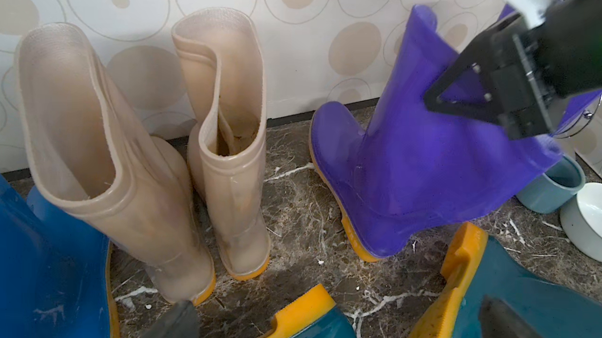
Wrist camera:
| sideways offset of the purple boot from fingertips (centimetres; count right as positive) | 6.9 |
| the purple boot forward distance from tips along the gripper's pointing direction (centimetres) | 20.3 |
